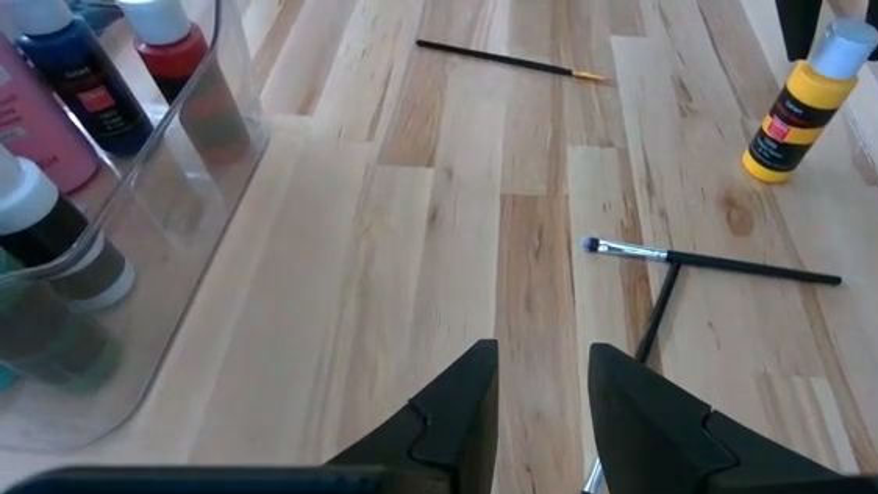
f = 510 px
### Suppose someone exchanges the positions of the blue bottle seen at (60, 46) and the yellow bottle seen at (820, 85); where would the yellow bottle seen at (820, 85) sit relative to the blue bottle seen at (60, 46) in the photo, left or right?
Left

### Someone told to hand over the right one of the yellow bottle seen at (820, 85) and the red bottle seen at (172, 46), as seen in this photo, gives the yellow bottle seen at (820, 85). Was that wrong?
No

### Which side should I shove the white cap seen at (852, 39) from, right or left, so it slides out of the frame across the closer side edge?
Left

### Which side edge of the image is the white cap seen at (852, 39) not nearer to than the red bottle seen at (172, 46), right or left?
Left

